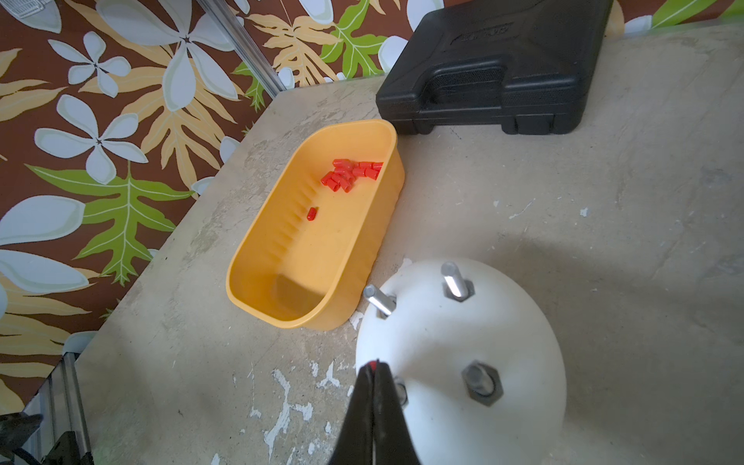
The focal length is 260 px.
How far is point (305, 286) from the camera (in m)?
0.327
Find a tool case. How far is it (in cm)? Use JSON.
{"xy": [497, 62], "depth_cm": 27.6}
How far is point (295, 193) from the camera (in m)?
0.371
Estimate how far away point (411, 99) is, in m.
0.321
